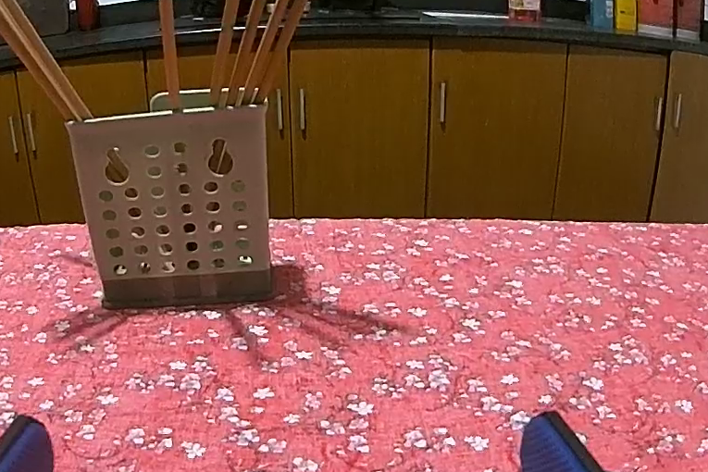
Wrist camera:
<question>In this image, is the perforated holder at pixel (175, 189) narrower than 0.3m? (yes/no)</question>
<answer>yes</answer>
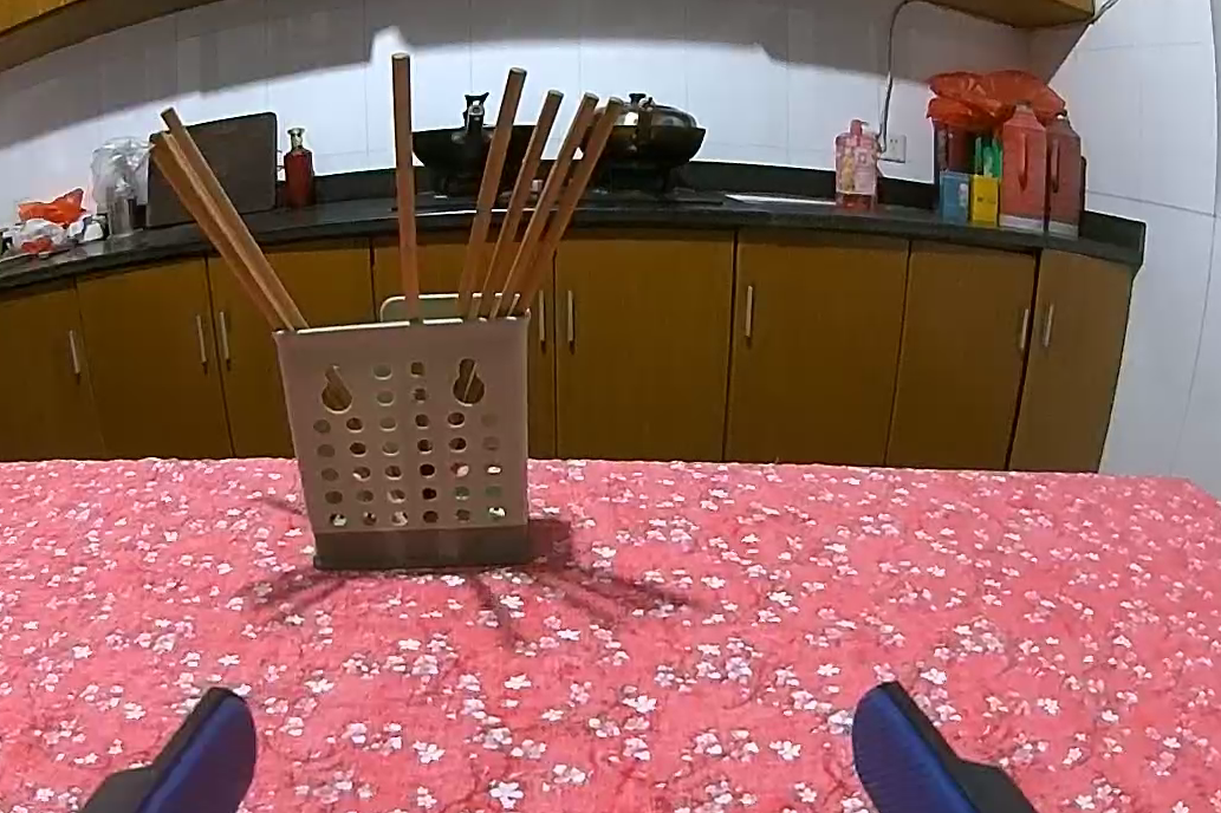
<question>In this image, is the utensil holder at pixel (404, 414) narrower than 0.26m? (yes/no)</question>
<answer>yes</answer>
